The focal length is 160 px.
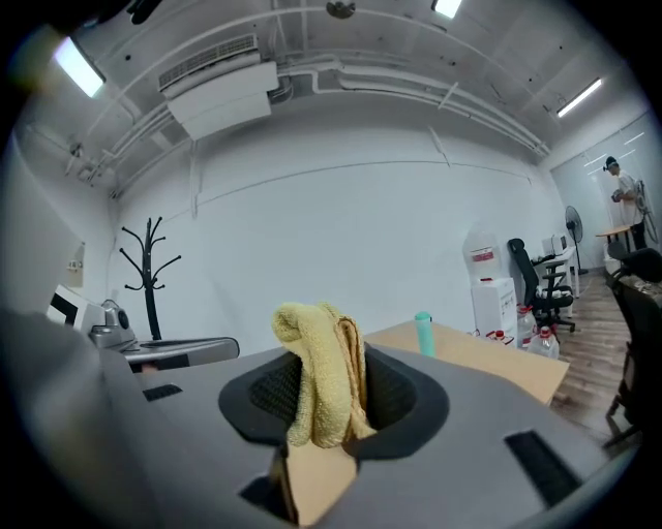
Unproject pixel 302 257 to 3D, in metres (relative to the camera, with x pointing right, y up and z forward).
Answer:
(-0.248, 0.068, 1.183)

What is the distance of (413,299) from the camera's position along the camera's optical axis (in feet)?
3.94

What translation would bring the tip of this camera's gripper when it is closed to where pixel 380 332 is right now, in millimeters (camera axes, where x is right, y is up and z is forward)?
(344, -439, 1005)

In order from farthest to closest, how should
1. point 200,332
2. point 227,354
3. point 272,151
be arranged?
1. point 272,151
2. point 200,332
3. point 227,354

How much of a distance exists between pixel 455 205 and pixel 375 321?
1424 mm

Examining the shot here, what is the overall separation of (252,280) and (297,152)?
125.1 centimetres

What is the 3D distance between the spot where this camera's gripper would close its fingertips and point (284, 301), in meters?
1.12

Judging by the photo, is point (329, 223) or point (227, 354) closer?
point (227, 354)

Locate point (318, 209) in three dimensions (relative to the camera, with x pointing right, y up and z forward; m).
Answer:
(-0.139, 0.468, 1.235)

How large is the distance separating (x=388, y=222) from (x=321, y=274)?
0.70m

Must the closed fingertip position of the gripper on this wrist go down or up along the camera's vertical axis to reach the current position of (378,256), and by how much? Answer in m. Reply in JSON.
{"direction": "up", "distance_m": 0.131}

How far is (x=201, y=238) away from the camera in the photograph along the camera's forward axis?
1151mm

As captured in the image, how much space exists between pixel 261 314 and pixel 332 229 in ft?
2.83

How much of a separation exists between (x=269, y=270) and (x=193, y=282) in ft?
2.43

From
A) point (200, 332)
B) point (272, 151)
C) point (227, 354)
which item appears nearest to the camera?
point (227, 354)

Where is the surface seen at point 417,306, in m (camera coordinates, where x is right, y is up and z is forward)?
(0.676, -0.327, 1.196)

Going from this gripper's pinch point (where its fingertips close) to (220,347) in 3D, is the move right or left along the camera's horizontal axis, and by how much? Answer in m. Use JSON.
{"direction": "left", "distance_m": 0.104}

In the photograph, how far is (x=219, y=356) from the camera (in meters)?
0.12

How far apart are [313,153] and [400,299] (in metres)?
1.53

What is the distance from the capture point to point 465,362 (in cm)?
46.4

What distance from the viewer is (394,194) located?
129.6 centimetres

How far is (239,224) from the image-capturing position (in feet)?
3.88

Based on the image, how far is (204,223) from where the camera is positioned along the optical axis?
3.829ft

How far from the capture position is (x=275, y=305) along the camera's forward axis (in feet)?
3.72

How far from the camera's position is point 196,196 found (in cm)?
119.2

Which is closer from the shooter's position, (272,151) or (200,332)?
(200,332)

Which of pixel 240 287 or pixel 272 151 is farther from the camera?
pixel 272 151
